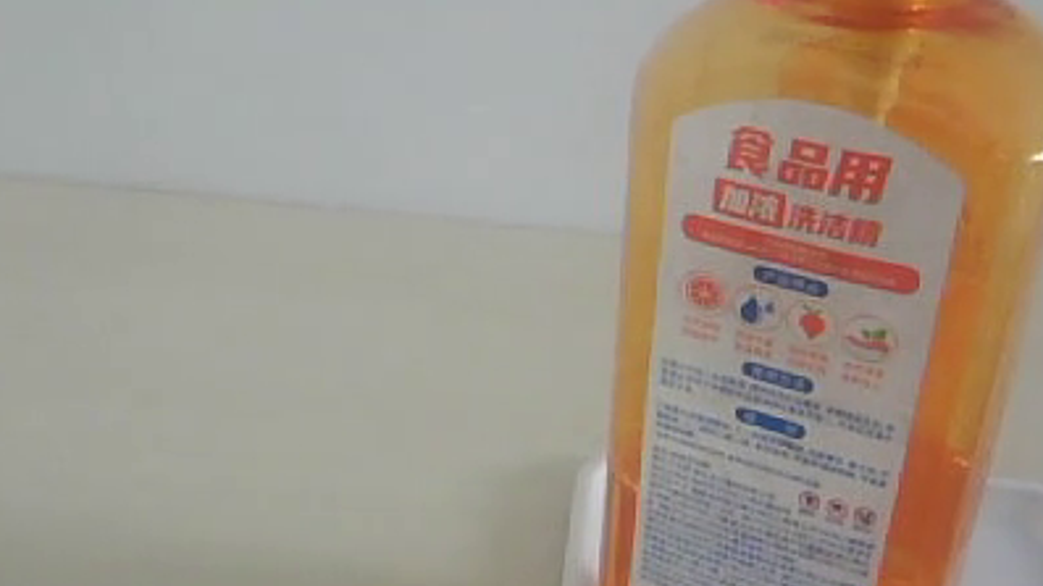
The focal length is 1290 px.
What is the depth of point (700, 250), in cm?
27.5
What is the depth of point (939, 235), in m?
0.253
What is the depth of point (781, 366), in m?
0.279
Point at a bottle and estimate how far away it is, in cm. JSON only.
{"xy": [855, 127], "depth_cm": 25.0}
